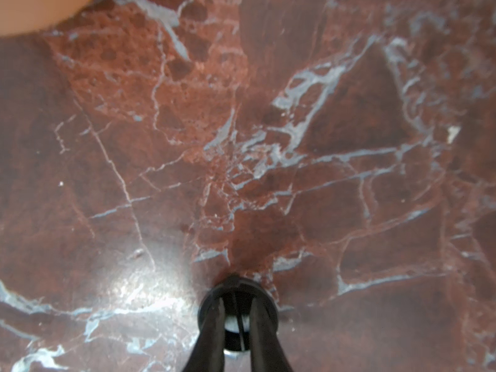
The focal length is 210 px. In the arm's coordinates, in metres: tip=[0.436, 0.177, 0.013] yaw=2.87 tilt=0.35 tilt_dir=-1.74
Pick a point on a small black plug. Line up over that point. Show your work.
Small black plug: at (236, 289)
Spot straight below the gripper: (236, 306)
Error right in the image ≈ 0.000 m
Error up in the image ≈ 0.008 m
Image right, in the arm's axes = (cos(yaw), sin(yaw)) = (cos(2.87), sin(2.87)) = (-0.963, 0.268)
Image up, in the arm's axes = (-sin(yaw), cos(yaw)) = (-0.268, -0.963)
Move = error right × image right + error up × image up = 0.000 × (-0.963, 0.268) + 0.008 × (-0.268, -0.963) = (-0.002, -0.008) m
New position = tip + move = (0.436, 0.177) + (-0.002, -0.008) = (0.434, 0.169) m
Distance to move = √((-0.002)² + (-0.008)²) = 0.008 m
Lined up to begin with (within 0.02 m)? 0.008 < 0.02, so yes
